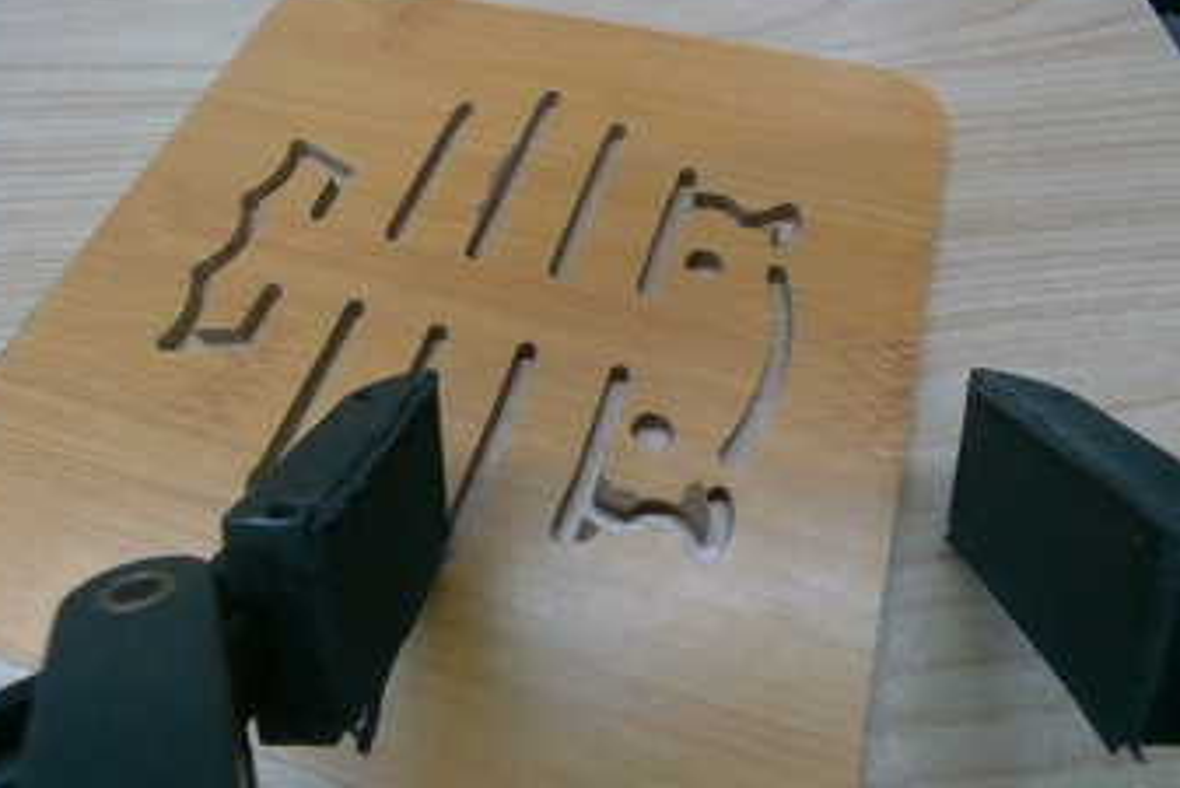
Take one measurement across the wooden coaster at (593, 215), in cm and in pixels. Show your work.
Physical span ≈ 14.3 cm
Edges: (24, 329), (896, 464)
Apparent span = sqrt((896 - 24)^2 + (464 - 329)^2) = 882 px
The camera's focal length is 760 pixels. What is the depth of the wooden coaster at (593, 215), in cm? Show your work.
Depth = focal length * physical span / apparent span = 760 * 14.3 / 882 = 12.3 cm
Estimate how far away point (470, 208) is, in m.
0.136
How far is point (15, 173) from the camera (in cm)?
14.5
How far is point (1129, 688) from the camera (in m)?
0.065
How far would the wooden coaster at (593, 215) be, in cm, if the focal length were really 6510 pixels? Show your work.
Depth = focal length * physical span / apparent span = 6510 * 14.3 / 882 = 105.5 cm
